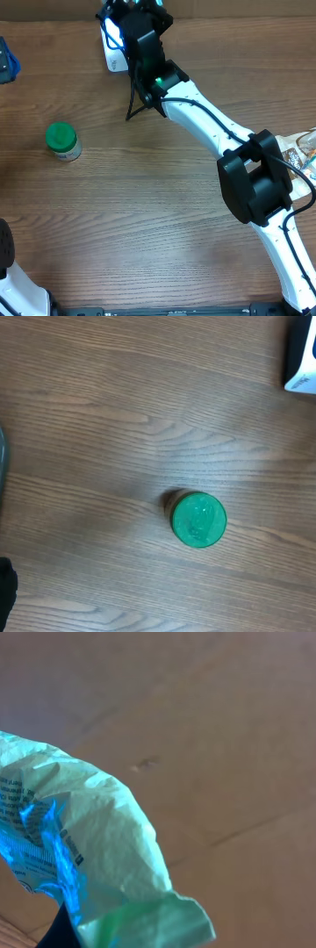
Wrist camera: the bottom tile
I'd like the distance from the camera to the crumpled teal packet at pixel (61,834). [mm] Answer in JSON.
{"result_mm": 76}
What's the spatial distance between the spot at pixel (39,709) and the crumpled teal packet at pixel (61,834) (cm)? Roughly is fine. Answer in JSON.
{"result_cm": 15}
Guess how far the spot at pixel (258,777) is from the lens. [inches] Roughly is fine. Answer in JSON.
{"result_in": 9}
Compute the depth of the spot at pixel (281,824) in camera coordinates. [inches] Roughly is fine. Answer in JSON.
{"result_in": 10}
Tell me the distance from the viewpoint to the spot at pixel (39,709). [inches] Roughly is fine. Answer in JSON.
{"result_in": 8}
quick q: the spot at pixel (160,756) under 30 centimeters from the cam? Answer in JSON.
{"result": true}
